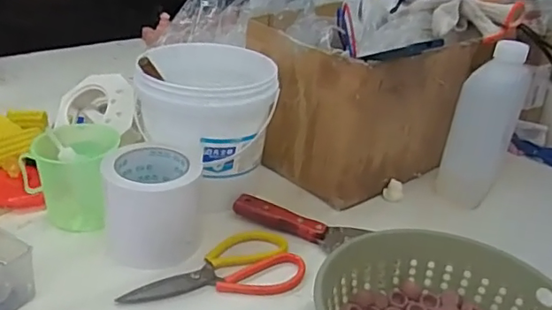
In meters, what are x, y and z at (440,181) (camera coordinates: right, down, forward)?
(0.229, 0.037, 0.785)

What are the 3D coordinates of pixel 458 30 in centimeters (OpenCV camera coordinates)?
(25.4, -17.4, 79.7)

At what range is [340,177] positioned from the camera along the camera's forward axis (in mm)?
723

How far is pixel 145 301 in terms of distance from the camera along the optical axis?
1.801ft

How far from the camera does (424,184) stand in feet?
2.665

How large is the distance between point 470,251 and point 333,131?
0.220 meters

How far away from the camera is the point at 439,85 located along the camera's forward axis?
2.460 feet

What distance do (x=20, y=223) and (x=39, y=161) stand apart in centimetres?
8.5

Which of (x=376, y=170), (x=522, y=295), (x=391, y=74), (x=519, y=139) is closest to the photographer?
(x=522, y=295)

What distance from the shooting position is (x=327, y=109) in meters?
0.701

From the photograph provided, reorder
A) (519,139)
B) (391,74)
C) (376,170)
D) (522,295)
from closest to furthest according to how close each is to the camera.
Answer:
(522,295), (391,74), (376,170), (519,139)

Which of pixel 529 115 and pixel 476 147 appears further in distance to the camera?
pixel 529 115

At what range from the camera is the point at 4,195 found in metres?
0.691

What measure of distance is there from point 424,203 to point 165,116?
375 mm

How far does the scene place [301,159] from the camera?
76.4cm

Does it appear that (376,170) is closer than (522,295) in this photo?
No

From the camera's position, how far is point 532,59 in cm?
91.7

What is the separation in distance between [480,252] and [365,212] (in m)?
0.193

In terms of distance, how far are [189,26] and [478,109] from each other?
0.422 m

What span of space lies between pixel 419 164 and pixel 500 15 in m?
0.228

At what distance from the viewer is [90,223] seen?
25.50 inches

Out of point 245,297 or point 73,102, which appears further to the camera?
point 73,102

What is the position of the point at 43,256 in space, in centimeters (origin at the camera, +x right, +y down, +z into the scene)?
(-25.2, 11.0, 58.6)
